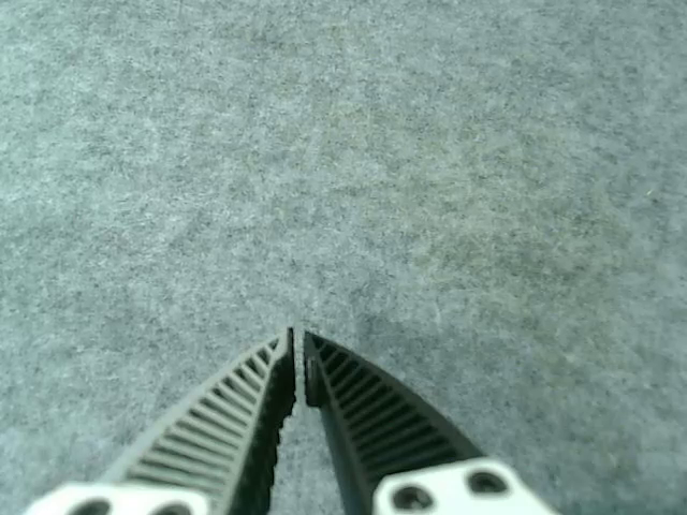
1. what's the real distance the spot at pixel (233, 163) to the spot at pixel (610, 48)
Answer in centimeters. Number only.
16.7
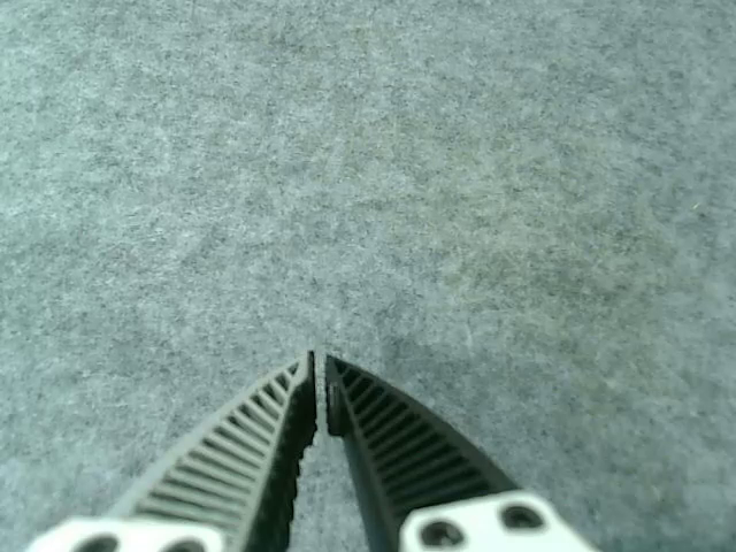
2. what's the real distance the spot at pixel (197, 267) to the spot at pixel (539, 124)
Answer in centimeters. Number only.
14.0
